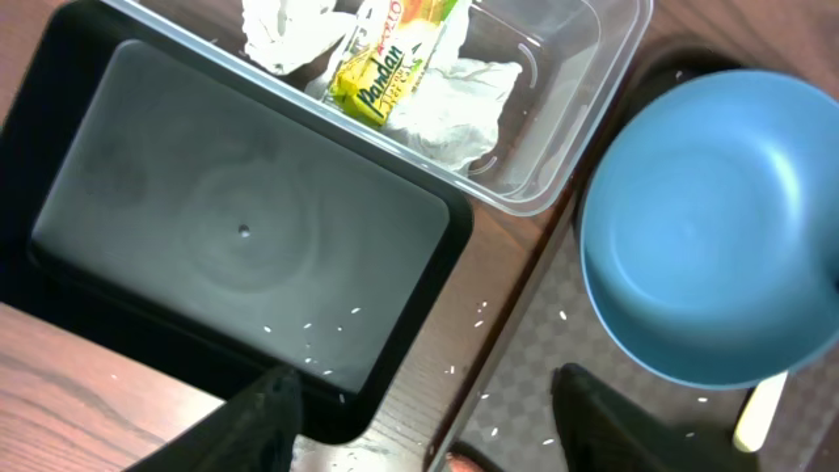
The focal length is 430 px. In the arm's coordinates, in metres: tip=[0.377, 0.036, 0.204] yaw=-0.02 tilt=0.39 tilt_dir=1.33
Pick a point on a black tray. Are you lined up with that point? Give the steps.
Black tray: pixel (59, 290)
Going straight down, the gripper lands at: (393, 260)
Error right in the picture ≈ -0.224 m
Error up in the picture ≈ -0.020 m
Picture right, in the arm's axes = (cos(yaw), sin(yaw)) = (cos(-0.02), sin(-0.02)) = (1.000, -0.020)
Picture up, in the arm's axes = (-sin(yaw), cos(yaw)) = (0.020, 1.000)
Move = error right × picture right + error up × picture up = -0.224 × (1.000, -0.020) + (-0.020) × (0.020, 1.000) = (-0.224, -0.016) m
New position = tip + move = (0.377, 0.036) + (-0.224, -0.016) = (0.153, 0.020) m
Distance to move = √((-0.224)² + (-0.016)²) = 0.225 m
Lined up (within 0.02 m)? 0.225 ≥ 0.02, so no
